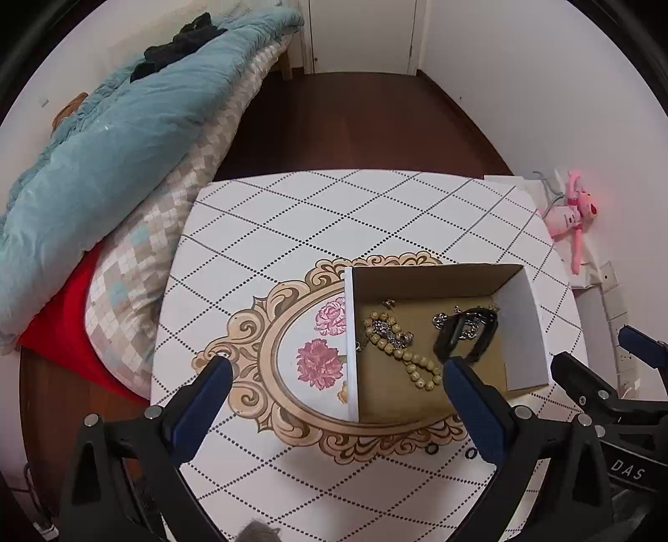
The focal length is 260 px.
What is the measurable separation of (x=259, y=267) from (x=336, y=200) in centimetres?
13.2

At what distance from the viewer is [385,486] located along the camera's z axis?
180 millimetres

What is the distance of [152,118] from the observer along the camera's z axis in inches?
10.30

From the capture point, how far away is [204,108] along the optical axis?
0.350 meters

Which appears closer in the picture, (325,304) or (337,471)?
(337,471)

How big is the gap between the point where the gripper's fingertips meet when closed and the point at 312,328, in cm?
12.3

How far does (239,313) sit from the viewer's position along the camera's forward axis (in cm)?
25.8

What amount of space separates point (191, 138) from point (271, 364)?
1.372 feet

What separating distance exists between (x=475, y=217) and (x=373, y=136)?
3.294ft

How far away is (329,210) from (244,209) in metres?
0.114

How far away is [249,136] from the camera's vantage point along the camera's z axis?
3.680 ft

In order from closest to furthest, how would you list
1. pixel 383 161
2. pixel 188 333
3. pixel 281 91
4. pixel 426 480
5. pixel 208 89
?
pixel 426 480, pixel 188 333, pixel 208 89, pixel 383 161, pixel 281 91

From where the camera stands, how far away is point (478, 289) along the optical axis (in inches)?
9.42

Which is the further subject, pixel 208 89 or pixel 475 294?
pixel 208 89

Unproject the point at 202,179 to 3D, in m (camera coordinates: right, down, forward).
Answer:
(-0.241, -0.188, 0.391)

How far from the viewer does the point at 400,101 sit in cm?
129.9

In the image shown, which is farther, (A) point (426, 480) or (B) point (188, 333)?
(B) point (188, 333)

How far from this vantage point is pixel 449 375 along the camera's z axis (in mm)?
101

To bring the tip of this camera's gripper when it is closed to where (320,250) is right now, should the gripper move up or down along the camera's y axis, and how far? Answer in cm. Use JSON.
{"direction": "up", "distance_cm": 7.1}

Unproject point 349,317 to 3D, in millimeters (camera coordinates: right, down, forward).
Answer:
(9, 25, 182)

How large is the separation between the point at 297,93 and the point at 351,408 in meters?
1.824

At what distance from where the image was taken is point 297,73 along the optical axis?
1.522 metres

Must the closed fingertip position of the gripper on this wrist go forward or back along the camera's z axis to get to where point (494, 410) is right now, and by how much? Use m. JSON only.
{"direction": "back", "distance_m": 0.065}

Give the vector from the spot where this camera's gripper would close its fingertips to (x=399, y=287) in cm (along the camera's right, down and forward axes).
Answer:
(5.8, -3.1, 9.9)

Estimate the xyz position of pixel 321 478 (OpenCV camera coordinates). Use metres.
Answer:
(-0.014, 0.180, 0.186)

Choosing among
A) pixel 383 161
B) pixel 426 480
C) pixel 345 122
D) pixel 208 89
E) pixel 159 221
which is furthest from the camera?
pixel 345 122

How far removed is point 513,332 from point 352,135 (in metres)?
1.177
